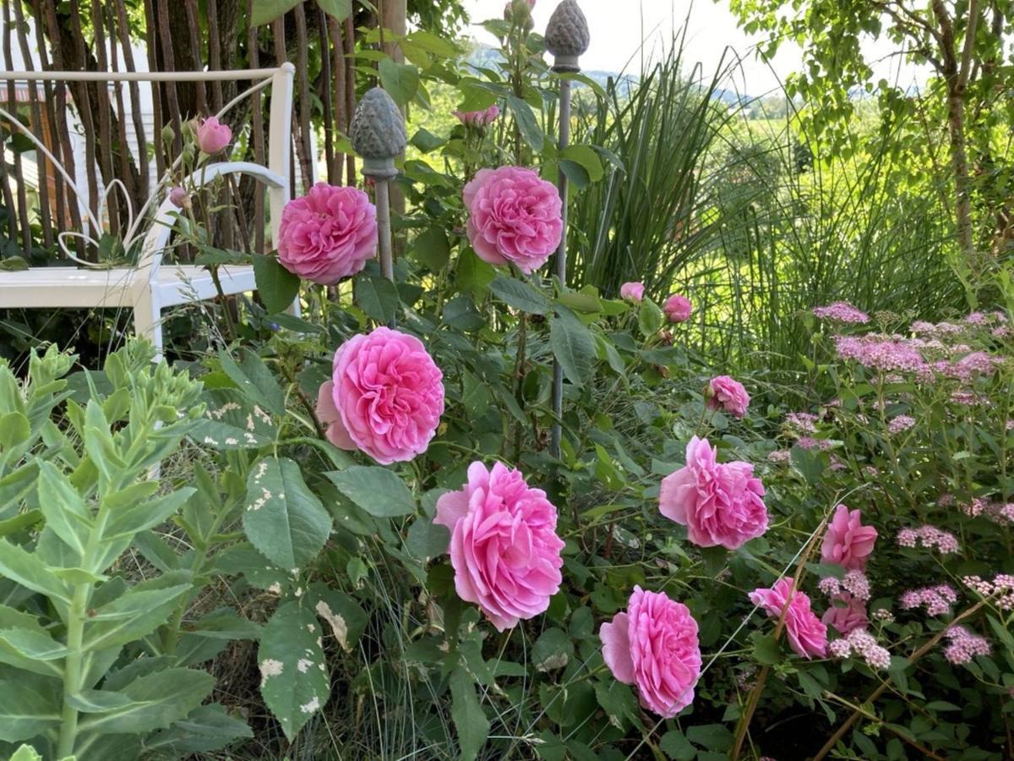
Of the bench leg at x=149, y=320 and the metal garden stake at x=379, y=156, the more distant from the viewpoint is the bench leg.
